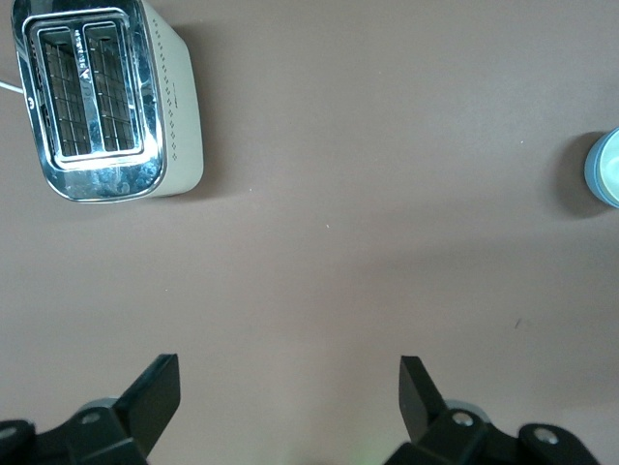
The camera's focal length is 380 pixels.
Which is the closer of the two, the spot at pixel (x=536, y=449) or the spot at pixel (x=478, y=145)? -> the spot at pixel (x=536, y=449)
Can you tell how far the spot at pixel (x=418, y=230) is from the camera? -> approximately 628 millimeters
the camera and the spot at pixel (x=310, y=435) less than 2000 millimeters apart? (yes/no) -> yes
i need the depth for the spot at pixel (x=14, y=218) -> approximately 631 millimeters
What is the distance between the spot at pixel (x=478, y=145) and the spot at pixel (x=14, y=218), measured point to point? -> approximately 786 millimeters
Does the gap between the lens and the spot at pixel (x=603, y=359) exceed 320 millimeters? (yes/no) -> yes
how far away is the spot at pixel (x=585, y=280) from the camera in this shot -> approximately 638 millimeters
